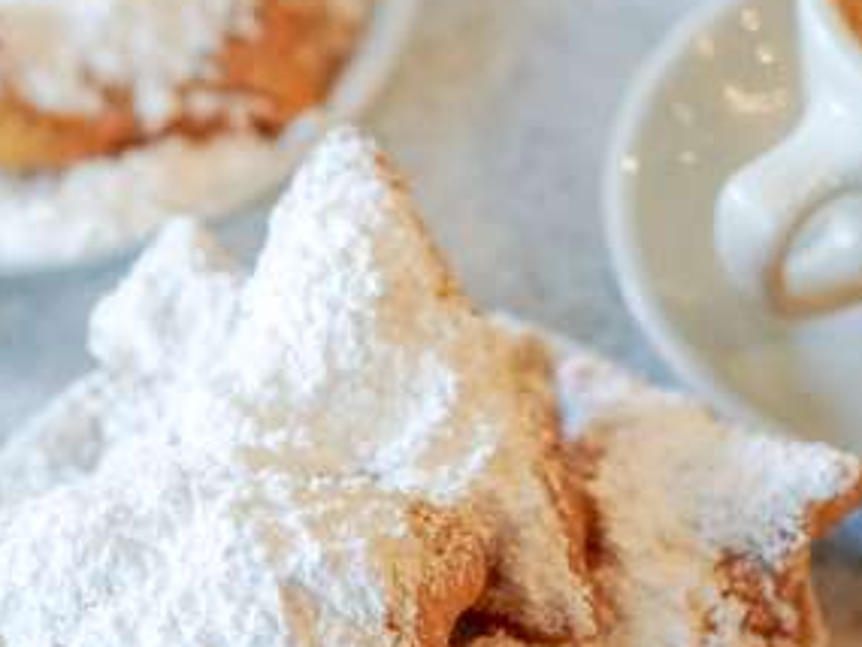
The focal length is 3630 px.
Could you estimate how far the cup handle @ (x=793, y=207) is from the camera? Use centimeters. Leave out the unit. 68.6
